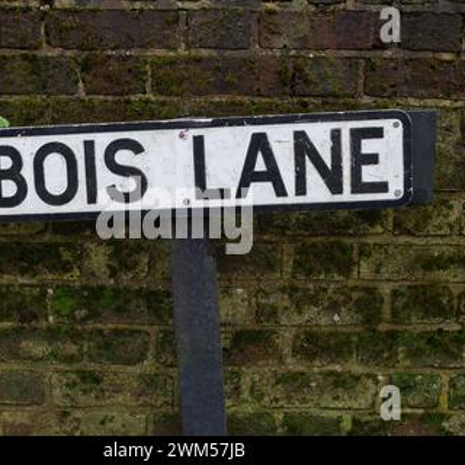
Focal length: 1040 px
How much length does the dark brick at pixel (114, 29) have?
22 centimeters.

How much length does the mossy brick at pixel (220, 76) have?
22 centimeters.

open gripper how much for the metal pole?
6 centimeters.

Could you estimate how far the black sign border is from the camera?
140 centimeters.

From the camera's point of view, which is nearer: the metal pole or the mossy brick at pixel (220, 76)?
The metal pole.

